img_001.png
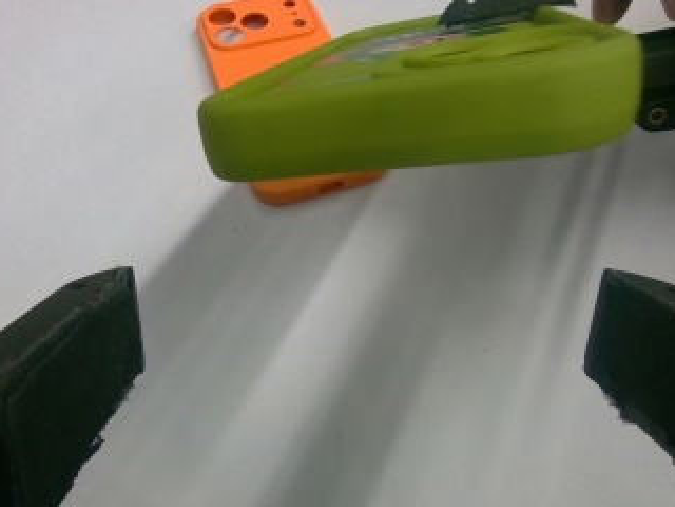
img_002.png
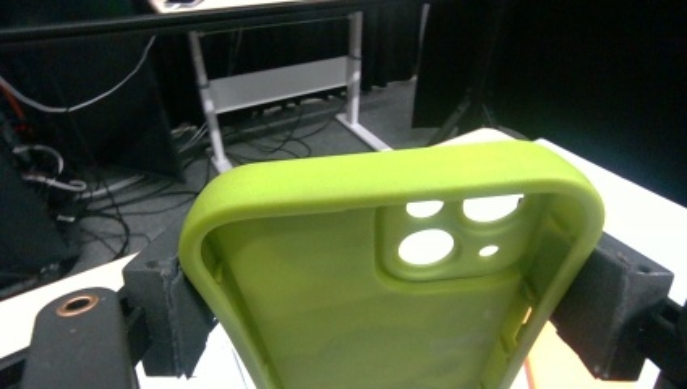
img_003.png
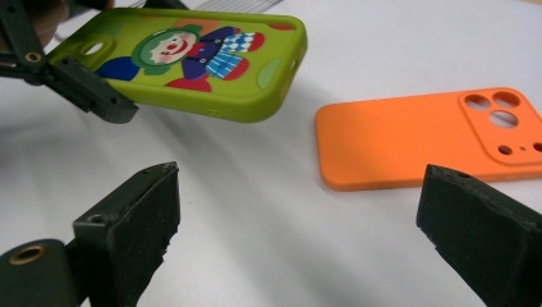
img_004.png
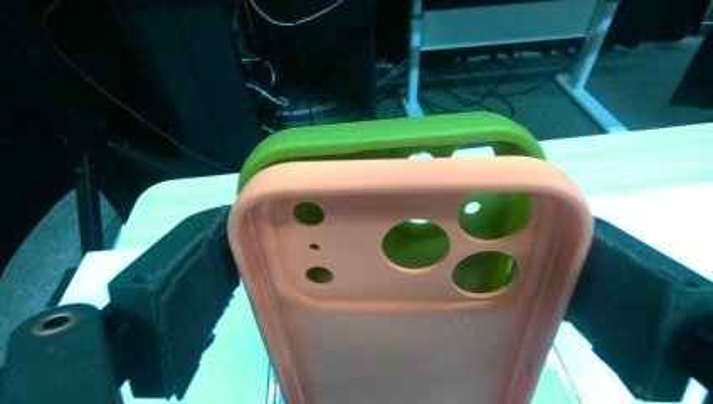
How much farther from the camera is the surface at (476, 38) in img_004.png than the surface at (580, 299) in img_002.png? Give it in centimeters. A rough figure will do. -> 141 cm
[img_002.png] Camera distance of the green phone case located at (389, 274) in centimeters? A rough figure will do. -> approximately 9 cm
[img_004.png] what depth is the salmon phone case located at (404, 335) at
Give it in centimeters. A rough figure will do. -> approximately 9 cm
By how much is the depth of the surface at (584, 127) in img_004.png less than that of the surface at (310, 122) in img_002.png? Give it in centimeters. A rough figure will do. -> 55 cm
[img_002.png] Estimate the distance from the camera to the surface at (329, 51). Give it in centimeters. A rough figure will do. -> approximately 190 cm
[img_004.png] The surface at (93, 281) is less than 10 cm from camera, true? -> nope
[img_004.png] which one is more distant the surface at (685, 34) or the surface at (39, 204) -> the surface at (685, 34)
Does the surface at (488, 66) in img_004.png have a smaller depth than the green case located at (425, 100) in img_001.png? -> nope
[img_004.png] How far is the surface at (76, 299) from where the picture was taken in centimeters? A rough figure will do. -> approximately 24 cm
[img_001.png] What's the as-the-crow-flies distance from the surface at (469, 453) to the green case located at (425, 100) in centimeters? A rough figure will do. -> approximately 14 cm
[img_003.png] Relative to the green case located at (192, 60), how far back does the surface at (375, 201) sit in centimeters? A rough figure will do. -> approximately 4 cm
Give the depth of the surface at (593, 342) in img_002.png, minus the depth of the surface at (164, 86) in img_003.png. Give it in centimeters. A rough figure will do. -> -6 cm
